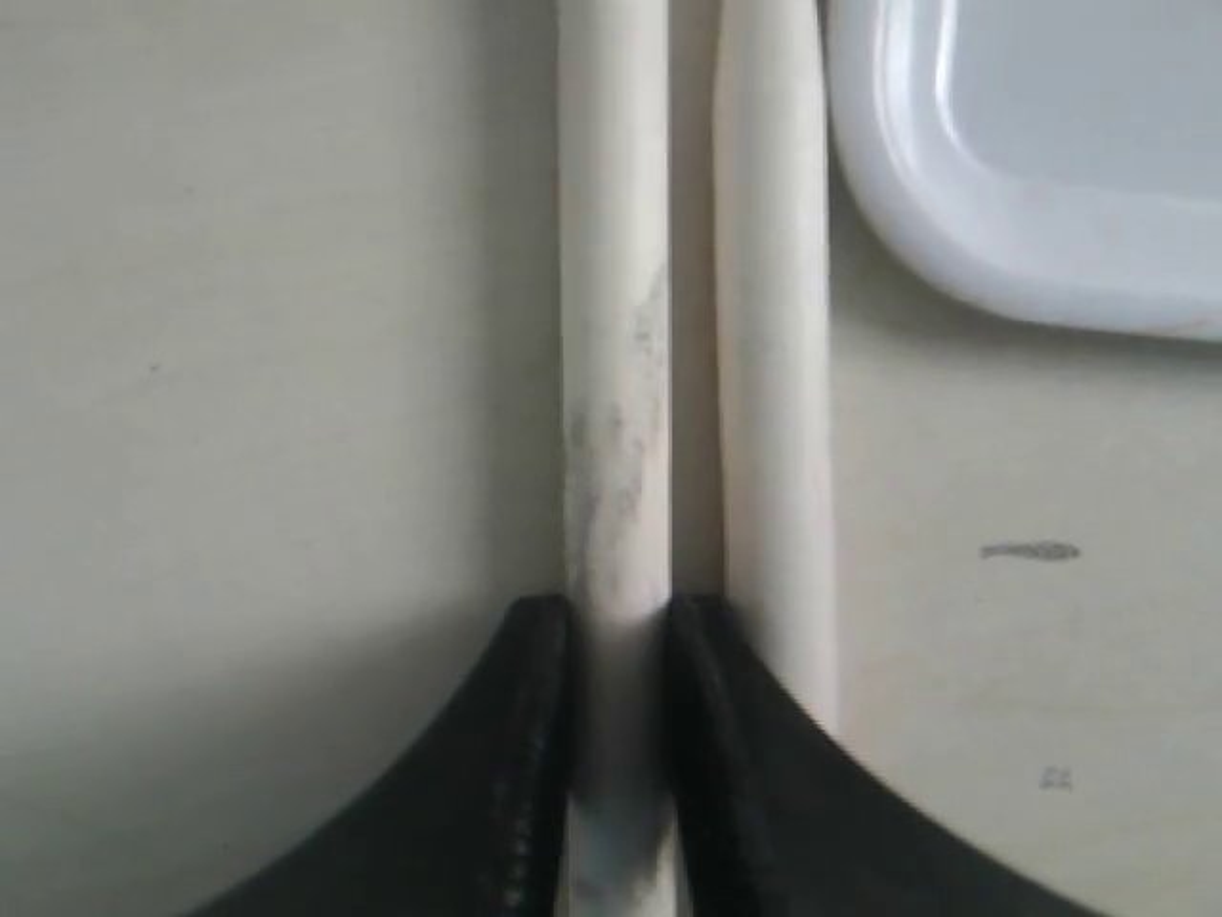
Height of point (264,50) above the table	0.0 in
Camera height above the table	4.8 in
